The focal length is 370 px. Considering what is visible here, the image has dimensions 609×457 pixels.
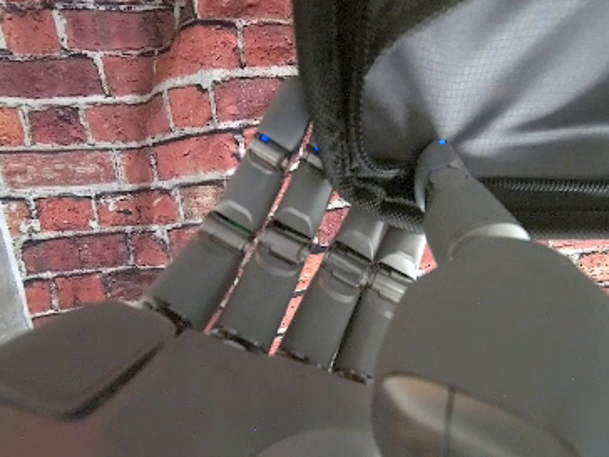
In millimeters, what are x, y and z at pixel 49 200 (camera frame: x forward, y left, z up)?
(735, 454, 42)

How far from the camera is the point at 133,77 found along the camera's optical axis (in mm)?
708

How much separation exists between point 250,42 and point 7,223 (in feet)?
1.72

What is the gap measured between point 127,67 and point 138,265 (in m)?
0.32

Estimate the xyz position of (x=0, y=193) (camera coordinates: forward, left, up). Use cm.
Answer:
(72.0, 52.1, 5.1)

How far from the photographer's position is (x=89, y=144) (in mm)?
727

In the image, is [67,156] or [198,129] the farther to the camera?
[67,156]

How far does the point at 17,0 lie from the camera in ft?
2.23

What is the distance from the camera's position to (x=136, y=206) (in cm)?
73.9

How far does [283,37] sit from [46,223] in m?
0.53

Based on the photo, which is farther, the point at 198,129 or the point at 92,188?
the point at 92,188

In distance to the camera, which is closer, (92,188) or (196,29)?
(196,29)

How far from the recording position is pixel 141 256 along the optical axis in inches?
29.22

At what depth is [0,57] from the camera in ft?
2.26

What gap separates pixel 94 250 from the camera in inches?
29.80

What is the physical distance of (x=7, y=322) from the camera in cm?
72.3

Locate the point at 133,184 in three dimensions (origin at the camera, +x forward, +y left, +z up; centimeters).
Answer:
(74.0, 31.1, 7.0)

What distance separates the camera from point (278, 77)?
2.051 feet

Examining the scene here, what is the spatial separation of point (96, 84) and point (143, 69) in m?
0.08

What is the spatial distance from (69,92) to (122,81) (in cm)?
9.0

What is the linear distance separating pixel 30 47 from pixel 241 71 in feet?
1.18
